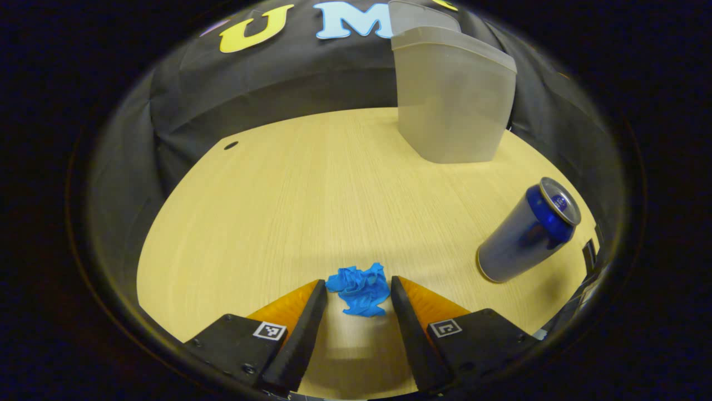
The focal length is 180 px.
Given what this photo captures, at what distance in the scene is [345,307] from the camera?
145 mm

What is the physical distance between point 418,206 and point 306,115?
0.691 metres

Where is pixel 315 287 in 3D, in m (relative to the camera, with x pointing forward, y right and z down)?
(0.134, -0.033, 0.078)

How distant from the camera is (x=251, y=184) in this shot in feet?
1.012

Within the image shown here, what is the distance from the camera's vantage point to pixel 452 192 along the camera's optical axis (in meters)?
0.253

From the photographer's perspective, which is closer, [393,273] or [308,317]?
[308,317]

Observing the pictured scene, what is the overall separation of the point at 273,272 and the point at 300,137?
0.426 m

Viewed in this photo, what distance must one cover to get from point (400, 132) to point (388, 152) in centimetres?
12.8

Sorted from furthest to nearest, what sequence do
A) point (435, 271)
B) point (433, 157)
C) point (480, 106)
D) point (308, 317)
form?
point (433, 157), point (480, 106), point (435, 271), point (308, 317)

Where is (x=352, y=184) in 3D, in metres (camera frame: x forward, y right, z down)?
(0.281, -0.001, -0.040)

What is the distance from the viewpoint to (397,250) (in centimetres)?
19.0

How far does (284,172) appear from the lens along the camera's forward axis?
1.069 feet

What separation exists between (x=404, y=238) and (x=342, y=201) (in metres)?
0.105

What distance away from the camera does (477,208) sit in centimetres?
22.4

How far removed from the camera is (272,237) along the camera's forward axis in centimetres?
21.4

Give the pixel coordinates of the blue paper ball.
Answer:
(359, 288)

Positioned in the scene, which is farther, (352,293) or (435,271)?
(435,271)

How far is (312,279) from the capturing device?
0.170m
